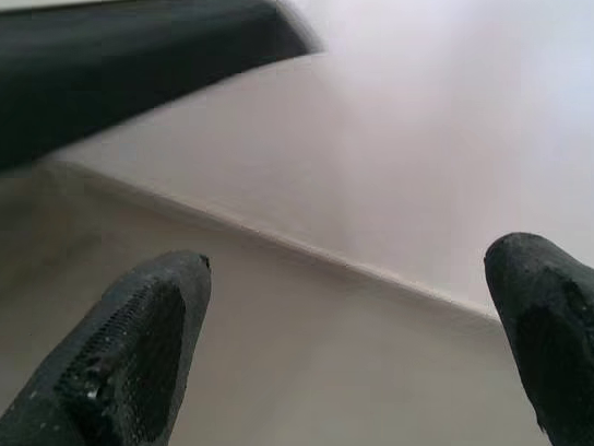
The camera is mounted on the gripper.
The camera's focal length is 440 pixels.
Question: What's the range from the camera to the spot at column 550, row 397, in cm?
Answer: The estimated depth of the spot at column 550, row 397 from the camera is 7.3 cm.

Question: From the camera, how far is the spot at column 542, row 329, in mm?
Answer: The estimated depth of the spot at column 542, row 329 from the camera is 75 mm.

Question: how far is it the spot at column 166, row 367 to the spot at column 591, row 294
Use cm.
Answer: The actual distance between the spot at column 166, row 367 and the spot at column 591, row 294 is close to 7.1 cm.

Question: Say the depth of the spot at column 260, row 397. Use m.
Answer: From the lens, the spot at column 260, row 397 is about 0.881 m away.

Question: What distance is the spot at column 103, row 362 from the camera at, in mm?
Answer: The range from the camera to the spot at column 103, row 362 is 63 mm.

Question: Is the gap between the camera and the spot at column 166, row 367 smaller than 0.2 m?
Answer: yes

